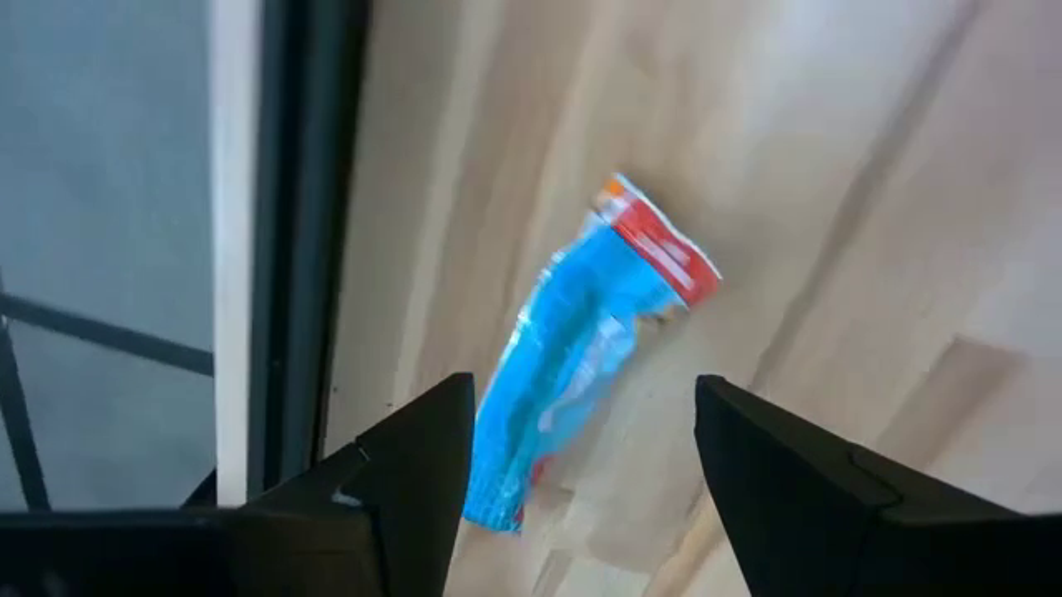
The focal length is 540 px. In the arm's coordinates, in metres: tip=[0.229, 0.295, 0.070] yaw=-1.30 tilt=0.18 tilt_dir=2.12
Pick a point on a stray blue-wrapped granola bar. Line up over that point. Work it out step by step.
Stray blue-wrapped granola bar: pixel (633, 272)
Going straight down, the gripper lands at: (599, 316)
Gap right in the picture ≈ 0.008 m
Gap up in the picture ≈ 0.013 m
Picture right, in the arm's axes = (cos(yaw), sin(yaw)) = (cos(-1.30), sin(-1.30)) = (0.267, -0.964)
Picture up, in the arm's axes = (-sin(yaw), cos(yaw)) = (0.964, 0.267)
Move = gap right × picture right + gap up × picture up = 0.008 × (0.267, -0.964) + 0.013 × (0.964, 0.267) = (0.015, -0.004) m
New position = tip + move = (0.229, 0.295) + (0.015, -0.004) = (0.244, 0.291) m
Distance to move = √(0.015² + (-0.004)²) = 0.016 m
Lined up before moving (within 0.02 m)? 0.016 < 0.02, so yes
